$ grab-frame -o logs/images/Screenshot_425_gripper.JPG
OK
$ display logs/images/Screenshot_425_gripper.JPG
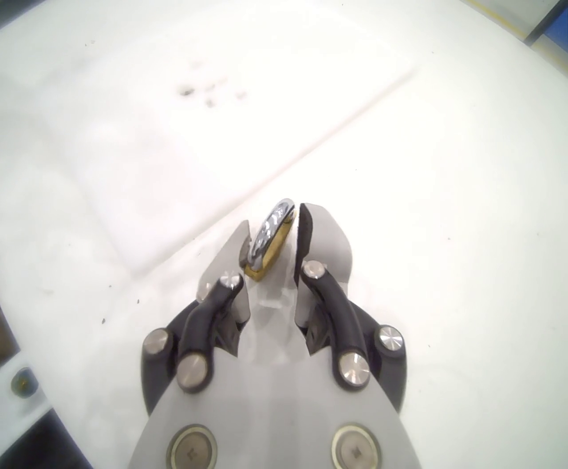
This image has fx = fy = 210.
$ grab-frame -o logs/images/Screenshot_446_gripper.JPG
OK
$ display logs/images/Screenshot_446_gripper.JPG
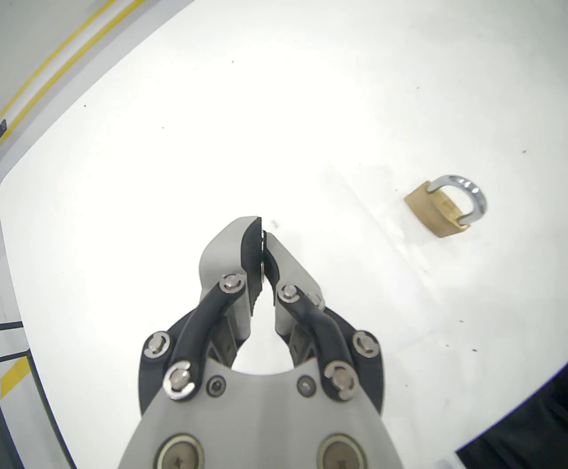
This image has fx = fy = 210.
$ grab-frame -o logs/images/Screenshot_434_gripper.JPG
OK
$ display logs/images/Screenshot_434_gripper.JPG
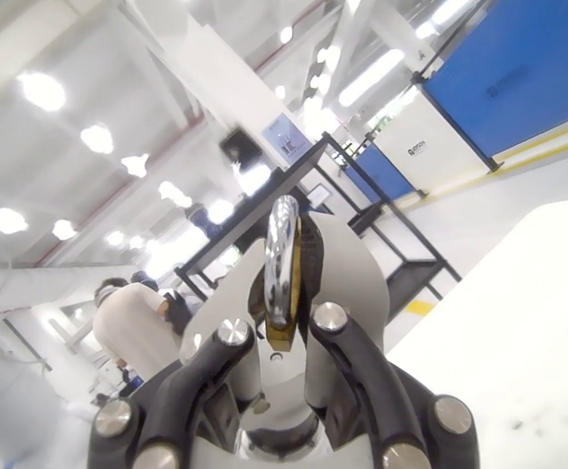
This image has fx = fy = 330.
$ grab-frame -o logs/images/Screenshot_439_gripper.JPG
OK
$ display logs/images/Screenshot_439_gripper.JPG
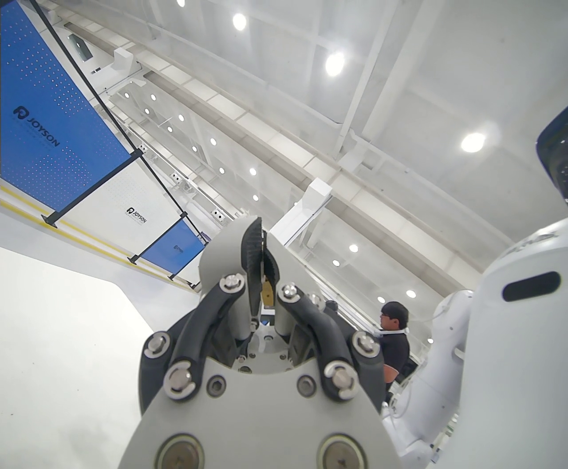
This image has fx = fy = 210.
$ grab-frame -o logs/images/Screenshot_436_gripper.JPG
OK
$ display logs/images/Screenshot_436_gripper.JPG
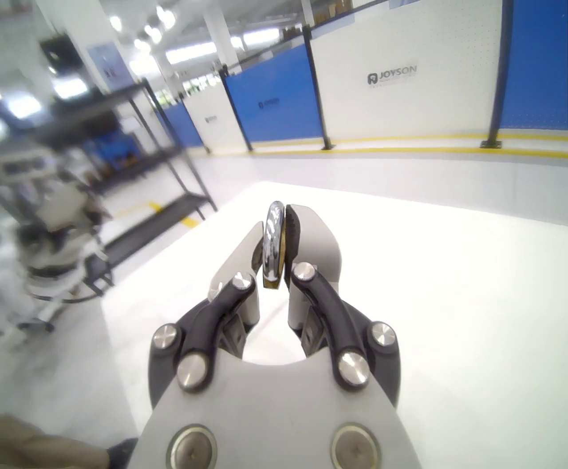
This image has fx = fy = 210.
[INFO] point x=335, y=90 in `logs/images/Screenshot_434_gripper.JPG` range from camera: 621.4 cm.
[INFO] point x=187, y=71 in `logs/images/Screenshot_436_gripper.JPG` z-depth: 435.4 cm.
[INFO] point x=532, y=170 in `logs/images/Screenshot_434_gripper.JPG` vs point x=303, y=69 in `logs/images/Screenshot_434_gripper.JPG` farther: Point x=303, y=69 in `logs/images/Screenshot_434_gripper.JPG`.
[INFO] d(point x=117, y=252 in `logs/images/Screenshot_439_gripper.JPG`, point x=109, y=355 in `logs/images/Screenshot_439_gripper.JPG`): 312.6 cm.
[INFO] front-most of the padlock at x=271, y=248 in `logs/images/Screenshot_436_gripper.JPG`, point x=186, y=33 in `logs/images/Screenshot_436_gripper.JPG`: The padlock at x=271, y=248 in `logs/images/Screenshot_436_gripper.JPG`.
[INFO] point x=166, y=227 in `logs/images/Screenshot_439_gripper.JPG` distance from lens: 336.9 cm.
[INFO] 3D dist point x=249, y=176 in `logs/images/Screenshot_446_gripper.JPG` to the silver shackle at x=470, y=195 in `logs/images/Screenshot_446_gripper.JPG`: 17.3 cm.
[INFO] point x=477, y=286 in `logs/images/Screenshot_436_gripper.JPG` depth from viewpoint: 27.3 cm.
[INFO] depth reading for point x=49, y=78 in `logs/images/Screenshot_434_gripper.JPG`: 326.9 cm.
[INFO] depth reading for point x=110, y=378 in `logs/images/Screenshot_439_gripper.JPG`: 35.1 cm.
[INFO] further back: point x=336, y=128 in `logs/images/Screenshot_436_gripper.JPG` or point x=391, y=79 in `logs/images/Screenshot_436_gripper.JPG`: Point x=336, y=128 in `logs/images/Screenshot_436_gripper.JPG`.
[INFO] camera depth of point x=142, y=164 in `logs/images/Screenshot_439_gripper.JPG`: 236.5 cm.
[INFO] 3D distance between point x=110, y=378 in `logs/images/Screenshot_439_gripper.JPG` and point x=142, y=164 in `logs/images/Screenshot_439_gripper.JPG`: 256.0 cm.
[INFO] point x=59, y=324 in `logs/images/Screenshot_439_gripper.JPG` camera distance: 34.6 cm.
